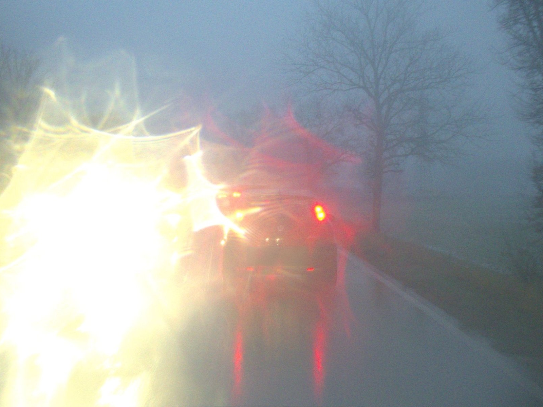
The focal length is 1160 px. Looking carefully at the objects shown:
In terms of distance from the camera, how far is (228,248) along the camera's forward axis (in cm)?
1585

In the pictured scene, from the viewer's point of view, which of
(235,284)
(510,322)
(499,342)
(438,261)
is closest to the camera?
(499,342)

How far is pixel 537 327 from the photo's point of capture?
12.1 meters

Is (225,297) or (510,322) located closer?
(510,322)

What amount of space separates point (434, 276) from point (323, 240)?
10.6ft

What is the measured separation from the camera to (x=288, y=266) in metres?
15.8

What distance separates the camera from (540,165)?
25.0 meters

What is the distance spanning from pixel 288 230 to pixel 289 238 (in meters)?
0.12

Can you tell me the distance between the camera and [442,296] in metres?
16.3

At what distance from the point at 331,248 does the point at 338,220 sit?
395 millimetres

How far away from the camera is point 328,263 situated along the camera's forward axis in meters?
15.9

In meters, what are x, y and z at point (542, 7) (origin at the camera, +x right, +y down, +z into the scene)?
(5.43, -3.90, 23.32)

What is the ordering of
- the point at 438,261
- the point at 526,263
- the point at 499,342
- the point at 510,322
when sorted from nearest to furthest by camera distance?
1. the point at 499,342
2. the point at 510,322
3. the point at 438,261
4. the point at 526,263

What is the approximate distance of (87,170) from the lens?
25.5 m

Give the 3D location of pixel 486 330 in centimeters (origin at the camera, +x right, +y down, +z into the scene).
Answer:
(226, 132, 1223)

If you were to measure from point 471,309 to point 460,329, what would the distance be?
1.92 metres

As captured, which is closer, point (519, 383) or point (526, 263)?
point (519, 383)

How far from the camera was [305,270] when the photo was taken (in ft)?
52.0

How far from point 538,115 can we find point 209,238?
12636 millimetres

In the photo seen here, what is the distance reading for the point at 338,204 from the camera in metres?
16.0

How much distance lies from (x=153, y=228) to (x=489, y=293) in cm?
1132

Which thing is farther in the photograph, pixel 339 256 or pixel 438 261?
pixel 438 261

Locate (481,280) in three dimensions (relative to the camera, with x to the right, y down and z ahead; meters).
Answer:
(3.06, 1.12, 16.97)
